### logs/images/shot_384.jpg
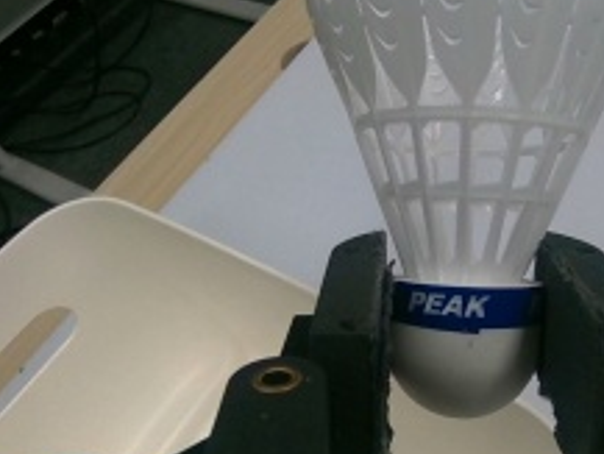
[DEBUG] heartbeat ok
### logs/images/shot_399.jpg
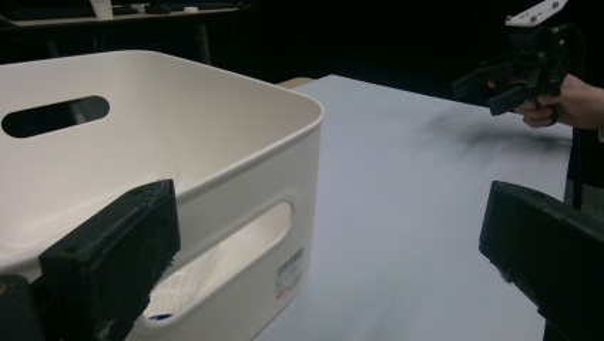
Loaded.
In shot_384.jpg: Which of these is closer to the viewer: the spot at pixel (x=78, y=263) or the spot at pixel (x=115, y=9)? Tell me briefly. It looks like the spot at pixel (x=78, y=263) is nearer.
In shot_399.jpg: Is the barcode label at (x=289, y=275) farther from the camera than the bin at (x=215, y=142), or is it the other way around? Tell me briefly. The bin is farther.
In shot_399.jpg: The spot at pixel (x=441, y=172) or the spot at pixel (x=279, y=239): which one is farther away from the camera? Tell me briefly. I think the spot at pixel (x=441, y=172).
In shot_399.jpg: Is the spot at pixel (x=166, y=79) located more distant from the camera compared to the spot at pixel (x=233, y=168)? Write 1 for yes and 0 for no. 1
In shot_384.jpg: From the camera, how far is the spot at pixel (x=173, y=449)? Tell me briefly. About 36.3 centimeters.
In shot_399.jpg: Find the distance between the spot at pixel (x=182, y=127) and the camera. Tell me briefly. The camera is 32.0 centimeters from the spot at pixel (x=182, y=127).
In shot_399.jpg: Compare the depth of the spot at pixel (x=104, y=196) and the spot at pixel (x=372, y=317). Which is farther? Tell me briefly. Probably the spot at pixel (x=104, y=196).
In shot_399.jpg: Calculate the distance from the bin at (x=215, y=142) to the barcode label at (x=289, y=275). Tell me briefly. The distance is about 14.6 centimeters.
